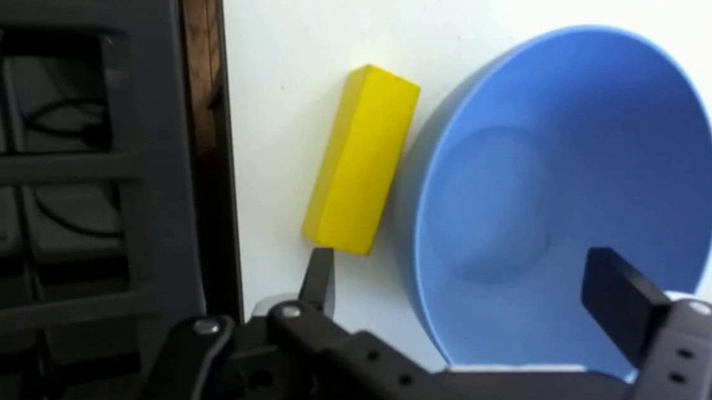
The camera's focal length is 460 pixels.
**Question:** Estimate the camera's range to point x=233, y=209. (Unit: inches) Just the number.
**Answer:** 8.3

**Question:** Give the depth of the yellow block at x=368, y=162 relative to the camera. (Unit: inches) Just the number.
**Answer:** 8.1

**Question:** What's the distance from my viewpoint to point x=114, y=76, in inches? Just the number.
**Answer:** 6.3

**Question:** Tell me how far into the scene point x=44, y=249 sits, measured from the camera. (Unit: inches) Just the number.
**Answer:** 6.7

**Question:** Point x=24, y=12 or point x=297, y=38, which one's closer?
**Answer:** point x=24, y=12

